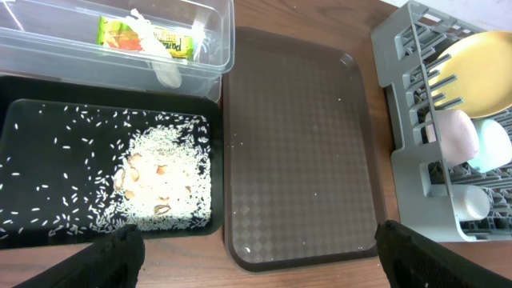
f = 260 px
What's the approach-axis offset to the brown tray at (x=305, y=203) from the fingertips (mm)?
roughly 268 millimetres
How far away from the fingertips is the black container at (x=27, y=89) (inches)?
roughly 14.3 inches
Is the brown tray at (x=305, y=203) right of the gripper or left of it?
right
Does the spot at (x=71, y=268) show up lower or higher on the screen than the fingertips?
lower
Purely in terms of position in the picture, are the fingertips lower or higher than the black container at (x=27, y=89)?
lower
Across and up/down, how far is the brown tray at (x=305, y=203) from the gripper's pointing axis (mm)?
right by 77 millimetres; down by 202 millimetres
